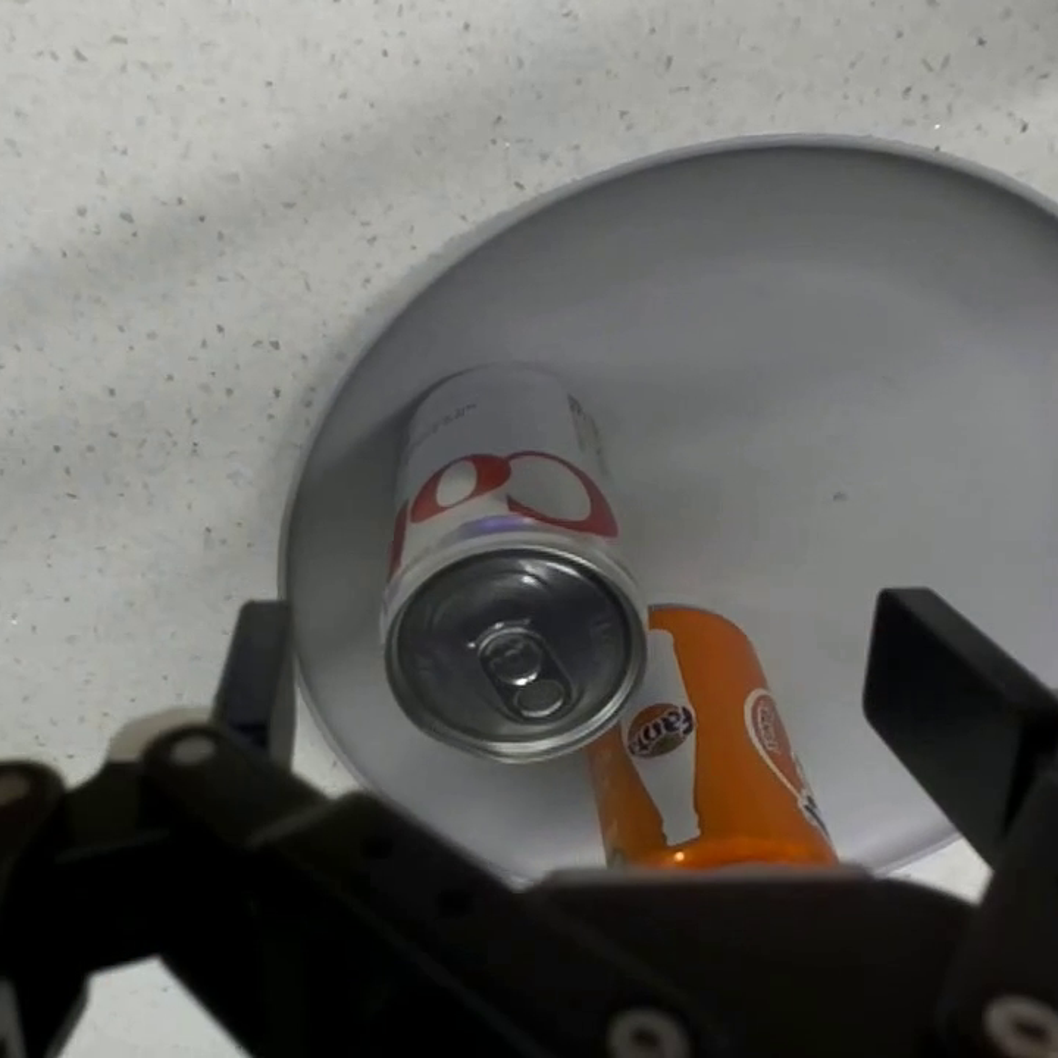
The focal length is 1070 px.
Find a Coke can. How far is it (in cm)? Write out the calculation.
Pixel: (510, 592)
Edge pixels: (391, 563), (623, 563)
Size in the image = 623 − 391 = 232 px
Physical size ≈ 4.8 cm
Depth = focal length × physical size / size in the image = 1070 × 4.8 / 232 = 22.1 cm
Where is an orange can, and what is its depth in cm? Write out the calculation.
Pixel: (700, 783)
Edge pixels: (590, 764), (783, 727)
Size in the image = √((783 − 590)² + (764 − 727)²) = 197 px
Physical size ≈ 5.3 cm
Depth = focal length × physical size / size in the image = 1070 × 5.3 / 197 = 28.8 cm
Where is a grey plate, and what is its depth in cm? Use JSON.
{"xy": [863, 350], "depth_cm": 29.4}
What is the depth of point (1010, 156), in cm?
27.1
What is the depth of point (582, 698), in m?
0.226
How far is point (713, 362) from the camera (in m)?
0.298
